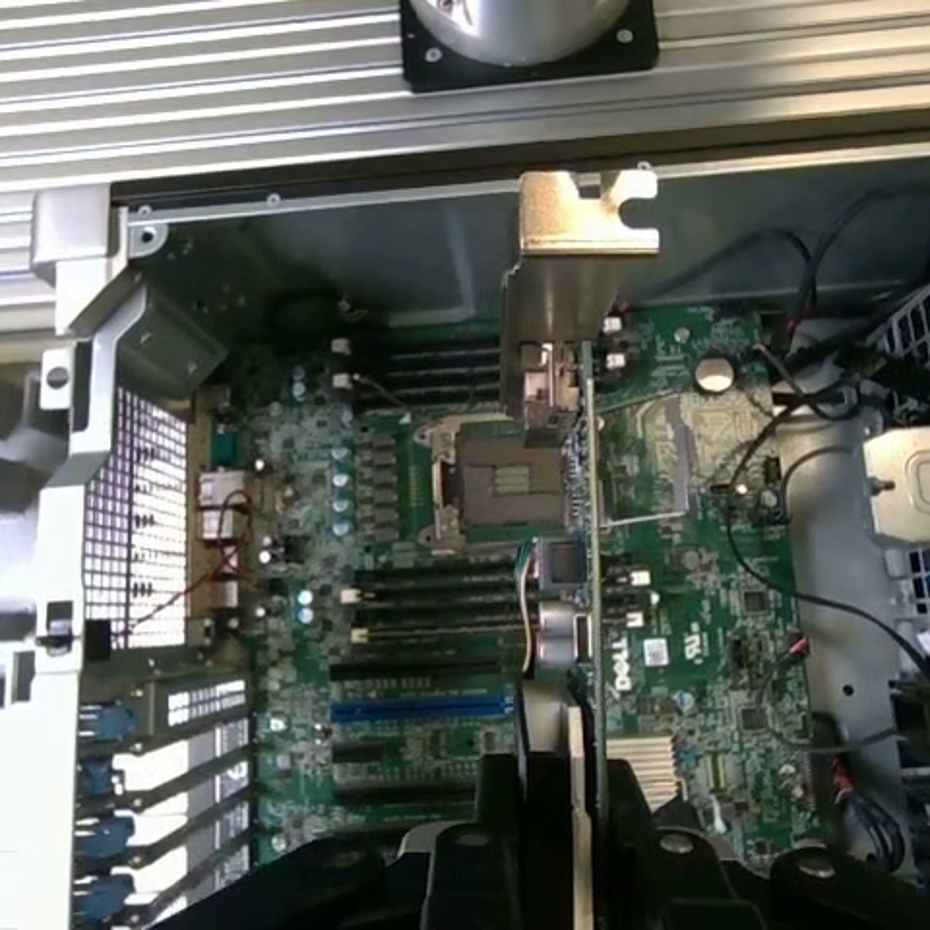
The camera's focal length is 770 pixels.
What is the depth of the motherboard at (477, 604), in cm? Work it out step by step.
Actual span: about 28.2 cm
Opposite edges: (218, 623), (753, 584)
Apparent span = sqrt((753 - 218)^2 + (623 - 584)^2) = 536 px
Depth = focal length * actual span / apparent span = 770 * 28.2 / 536 = 40.5 cm
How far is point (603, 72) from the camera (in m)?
0.472
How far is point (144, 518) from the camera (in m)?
0.338
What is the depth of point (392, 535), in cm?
40.7
